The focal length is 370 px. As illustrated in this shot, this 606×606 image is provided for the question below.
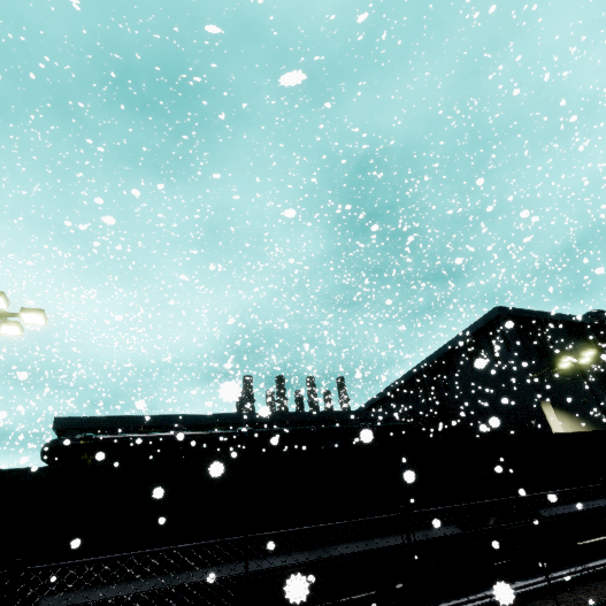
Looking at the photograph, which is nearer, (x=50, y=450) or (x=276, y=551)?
(x=276, y=551)

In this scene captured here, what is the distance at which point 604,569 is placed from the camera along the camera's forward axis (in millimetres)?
8697

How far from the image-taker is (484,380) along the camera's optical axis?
98.7 ft

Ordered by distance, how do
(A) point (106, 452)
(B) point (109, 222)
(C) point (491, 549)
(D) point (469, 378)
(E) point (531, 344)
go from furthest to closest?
(D) point (469, 378) > (E) point (531, 344) > (A) point (106, 452) > (C) point (491, 549) > (B) point (109, 222)

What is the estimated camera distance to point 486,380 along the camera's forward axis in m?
29.9

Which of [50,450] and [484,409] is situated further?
[484,409]

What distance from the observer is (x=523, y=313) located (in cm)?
2911

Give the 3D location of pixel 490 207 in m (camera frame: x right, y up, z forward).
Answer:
(4.89, 2.42, 9.46)

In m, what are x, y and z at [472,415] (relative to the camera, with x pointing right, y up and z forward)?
(14.85, -9.97, 30.92)

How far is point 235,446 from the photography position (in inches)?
1032

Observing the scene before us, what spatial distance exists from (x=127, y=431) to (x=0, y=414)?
1927cm

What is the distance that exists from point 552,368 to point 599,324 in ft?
28.8

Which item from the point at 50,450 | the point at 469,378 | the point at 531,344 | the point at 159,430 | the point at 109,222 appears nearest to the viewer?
the point at 109,222

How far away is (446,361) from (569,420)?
1096 centimetres

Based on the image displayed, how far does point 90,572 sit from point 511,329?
29.6m

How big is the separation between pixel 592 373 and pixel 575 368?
1.77 meters

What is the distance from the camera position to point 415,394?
1508 inches

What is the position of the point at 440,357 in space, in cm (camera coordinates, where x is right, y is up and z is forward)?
(1321, -528, 3405)

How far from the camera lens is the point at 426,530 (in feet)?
32.2

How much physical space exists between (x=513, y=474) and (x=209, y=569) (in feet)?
32.8

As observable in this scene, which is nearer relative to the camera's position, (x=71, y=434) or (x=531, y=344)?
(x=71, y=434)

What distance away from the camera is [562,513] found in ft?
37.3

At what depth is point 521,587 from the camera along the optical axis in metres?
4.51
